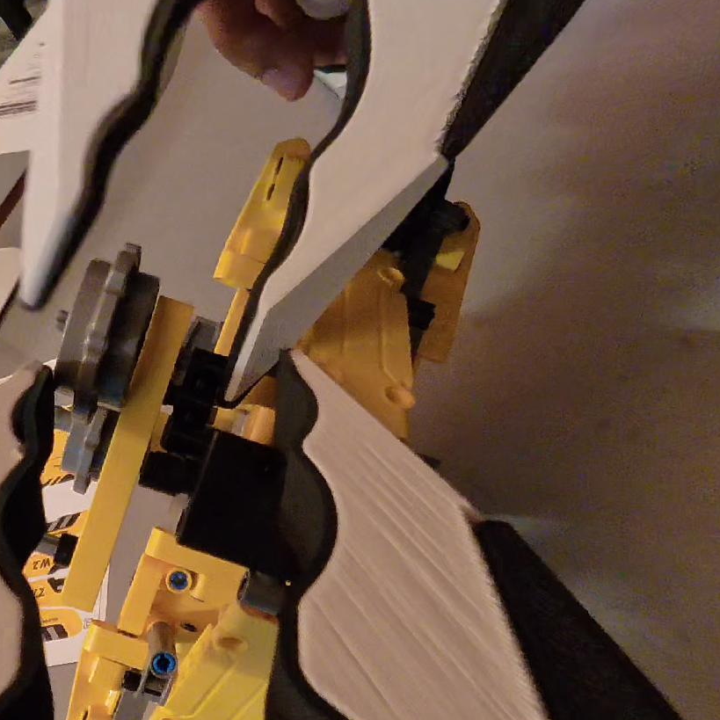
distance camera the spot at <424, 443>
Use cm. ~30.4 cm
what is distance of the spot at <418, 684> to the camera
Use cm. ~7.3 cm
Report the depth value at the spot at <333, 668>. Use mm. ~73 mm
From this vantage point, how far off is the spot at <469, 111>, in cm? ~14.9 cm
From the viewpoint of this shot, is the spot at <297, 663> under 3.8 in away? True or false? true
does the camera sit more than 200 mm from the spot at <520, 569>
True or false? false
